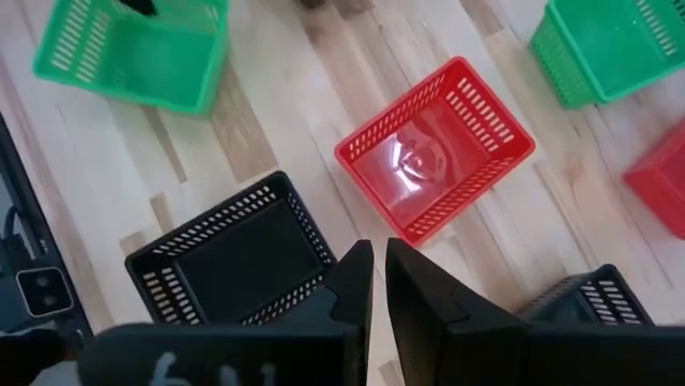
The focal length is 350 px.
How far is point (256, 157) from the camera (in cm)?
36.5
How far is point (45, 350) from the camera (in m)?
0.324
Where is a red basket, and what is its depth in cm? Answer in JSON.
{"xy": [443, 144], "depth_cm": 37.5}
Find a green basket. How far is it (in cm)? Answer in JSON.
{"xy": [132, 57], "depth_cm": 37.2}
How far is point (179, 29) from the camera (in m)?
0.378
